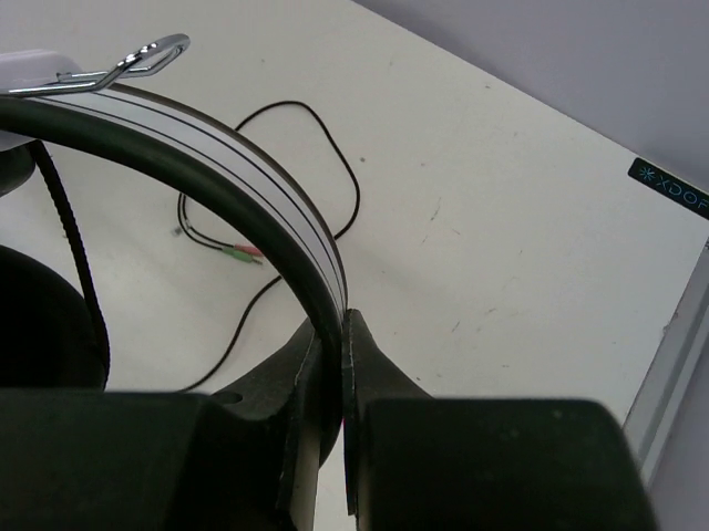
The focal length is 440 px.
The dark earcup located at (32, 332) lies at roughly 156 mm from the camera.
The camera is separated from the surface at (434, 335) by 457 mm.
From the viewpoint of this photo, the surface at (101, 18) is 616 mm away.
Looking through the camera, the surface at (31, 116) is about 87 mm away.
The surface at (306, 248) is at a depth of 111 mm.
From where the picture was taken, the surface at (470, 153) is about 542 mm away.
The distance between the lens and the surface at (606, 247) is 498 mm.
In camera coordinates, the surface at (478, 330) has a depth of 460 mm.
